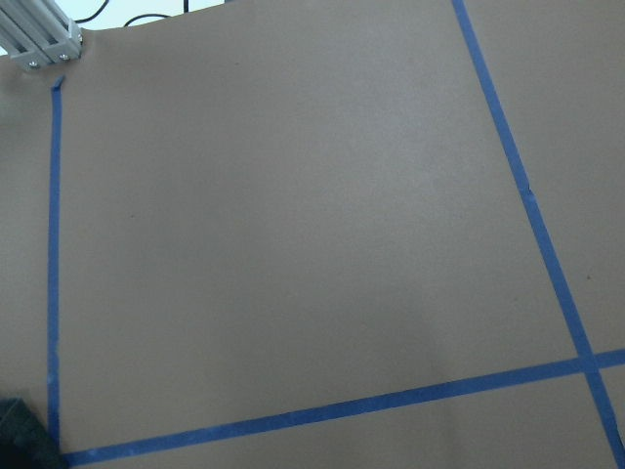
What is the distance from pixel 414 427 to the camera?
312 mm

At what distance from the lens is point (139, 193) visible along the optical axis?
1.323 ft

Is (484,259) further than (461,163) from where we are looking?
No

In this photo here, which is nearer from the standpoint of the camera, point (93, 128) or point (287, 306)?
point (287, 306)

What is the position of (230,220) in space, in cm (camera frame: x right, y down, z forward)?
(-7.0, -1.1, 38.2)

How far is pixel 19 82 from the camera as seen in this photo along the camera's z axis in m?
0.463

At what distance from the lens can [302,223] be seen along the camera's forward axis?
1.222 feet

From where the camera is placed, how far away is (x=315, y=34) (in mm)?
434

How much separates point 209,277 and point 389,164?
176mm

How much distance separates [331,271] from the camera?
0.356 m

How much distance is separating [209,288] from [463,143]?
24.1 centimetres

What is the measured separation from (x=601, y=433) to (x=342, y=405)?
171 mm

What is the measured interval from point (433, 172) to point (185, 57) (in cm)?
26.8

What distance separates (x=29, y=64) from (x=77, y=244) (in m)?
0.204

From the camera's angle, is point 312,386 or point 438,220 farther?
point 438,220

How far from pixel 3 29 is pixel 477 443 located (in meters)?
0.526

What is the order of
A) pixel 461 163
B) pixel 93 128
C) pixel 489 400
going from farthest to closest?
pixel 93 128 > pixel 461 163 > pixel 489 400

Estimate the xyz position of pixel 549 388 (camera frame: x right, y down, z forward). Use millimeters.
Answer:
(161, 106, 308)

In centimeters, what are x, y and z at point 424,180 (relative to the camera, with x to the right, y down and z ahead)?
(9.1, -4.3, 37.0)

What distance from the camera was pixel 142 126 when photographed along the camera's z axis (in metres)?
0.426

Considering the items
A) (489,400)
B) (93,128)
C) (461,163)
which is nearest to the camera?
(489,400)

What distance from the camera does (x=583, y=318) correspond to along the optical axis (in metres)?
0.320

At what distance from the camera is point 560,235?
1.117 feet
